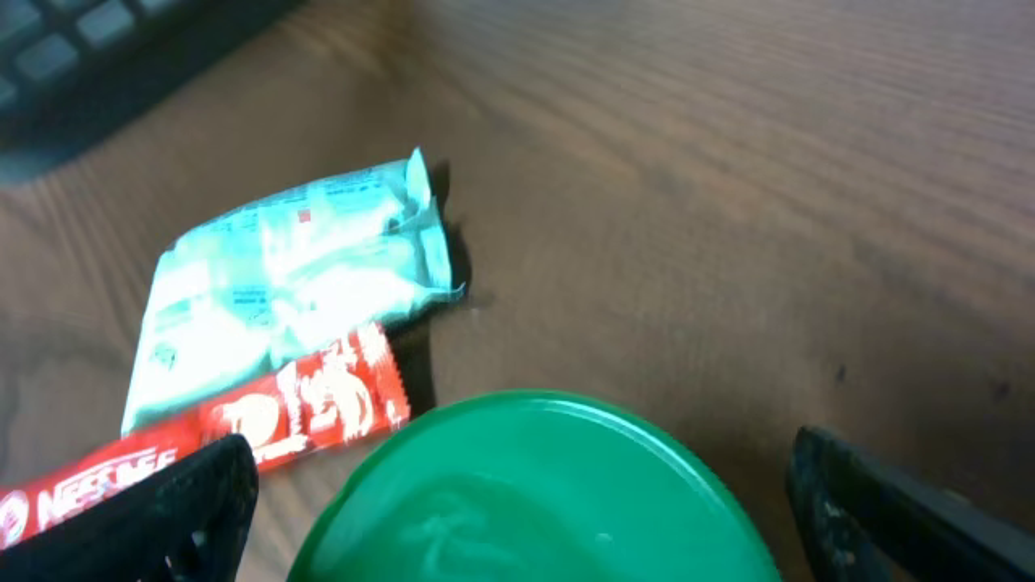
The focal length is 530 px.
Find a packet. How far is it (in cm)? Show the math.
Position in the image: (321, 261)
Endpoints: (139, 338), (439, 216)
Apparent size = √((439 − 139)² + (338 − 216)²) = 324 px
Actual size ≈ 11.3 cm
Depth = focal length × actual size ÷ apparent size = 530 × 11.3 ÷ 324 = 18.5 cm
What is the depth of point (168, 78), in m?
0.337
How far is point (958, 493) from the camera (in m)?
0.130
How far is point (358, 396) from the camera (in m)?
0.169
